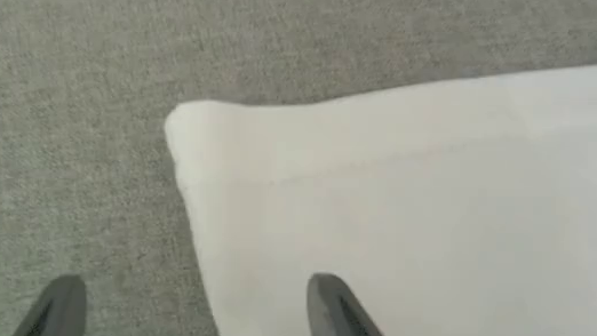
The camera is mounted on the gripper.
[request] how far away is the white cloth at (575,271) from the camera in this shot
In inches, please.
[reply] The camera is 5.7 inches from the white cloth at (575,271).
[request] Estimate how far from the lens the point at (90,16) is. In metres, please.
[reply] 0.150 metres or so.
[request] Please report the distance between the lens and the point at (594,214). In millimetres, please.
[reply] 151 millimetres.
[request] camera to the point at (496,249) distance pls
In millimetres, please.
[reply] The depth is 144 millimetres.
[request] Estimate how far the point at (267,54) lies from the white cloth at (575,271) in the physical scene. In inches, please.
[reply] About 3.7 inches.
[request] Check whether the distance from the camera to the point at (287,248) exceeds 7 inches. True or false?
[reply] False
